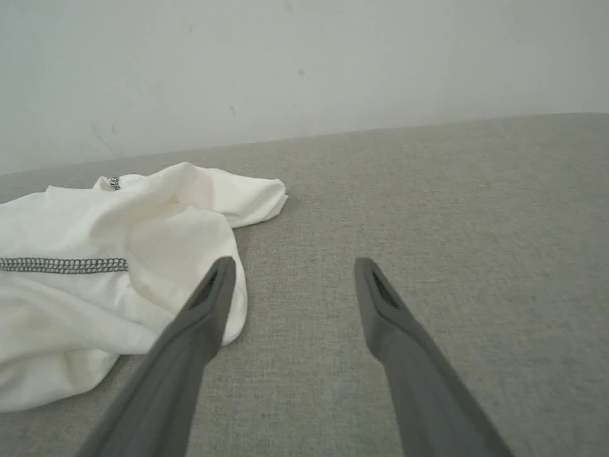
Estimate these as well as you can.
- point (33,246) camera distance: 15.8 cm
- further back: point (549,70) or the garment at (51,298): point (549,70)
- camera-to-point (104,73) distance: 48.8 cm
